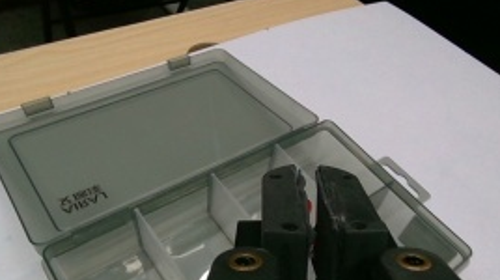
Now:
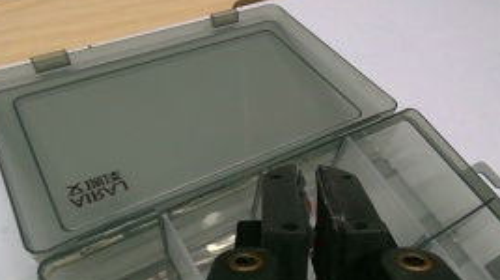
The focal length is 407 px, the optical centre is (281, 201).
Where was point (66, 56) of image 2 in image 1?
[50, 101]
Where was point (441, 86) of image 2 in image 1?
[362, 104]
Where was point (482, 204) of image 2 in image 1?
[384, 186]
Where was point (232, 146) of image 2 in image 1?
[190, 161]
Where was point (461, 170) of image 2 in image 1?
[369, 164]
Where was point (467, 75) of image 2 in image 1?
[384, 93]
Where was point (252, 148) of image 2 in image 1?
[206, 161]
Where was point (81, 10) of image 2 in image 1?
[58, 63]
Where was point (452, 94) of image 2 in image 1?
[372, 109]
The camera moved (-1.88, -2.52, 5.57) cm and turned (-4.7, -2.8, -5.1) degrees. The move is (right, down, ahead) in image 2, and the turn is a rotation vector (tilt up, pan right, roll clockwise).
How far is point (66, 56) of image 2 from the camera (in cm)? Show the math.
In image 1: (50, 101)
Lens distortion: small
Corrected for the turn = (50, 101) rotated by (4.7, 2.8, 5.1) degrees = (81, 48)
Parallax in x = 81 − 66 = 15 px
Pixels from centre = 81 − 281 = -200 px
Depth = (focal length × move right − pixels from centre × move ahead) ÷ parallax = (407 × (-1.88) − (-200) × 5.57) ÷ 15 = (-765.16 − (-1114)) ÷ 15 = 348.84 ÷ 15 = 23.3 cm
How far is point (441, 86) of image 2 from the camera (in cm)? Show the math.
In image 1: (362, 104)
Lens distortion: small
Corrected for the turn = (362, 104) rotated by (4.7, 2.8, 5.1) degrees = (395, 75)
Parallax in x = 395 − 441 = -46 px
Pixels from centre = 395 − 281 = 114 px
Depth = (focal length × move right − pixels from centre × move ahead) ÷ parallax = (407 × (-1.88) − 114 × 5.57) ÷ (-46) = (-765.16 − 634.98) ÷ (-46) = -1400.14 ÷ (-46) = 30.4 cm
